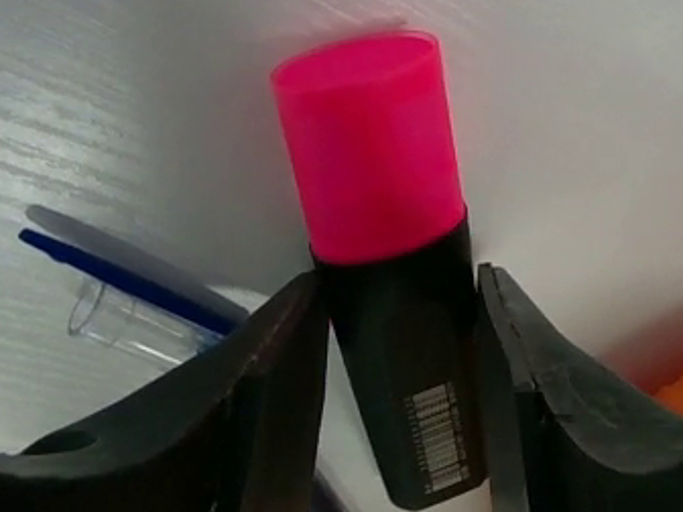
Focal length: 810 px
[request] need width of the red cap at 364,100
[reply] 2.5 centimeters
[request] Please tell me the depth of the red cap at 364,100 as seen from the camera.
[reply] 11.7 centimeters
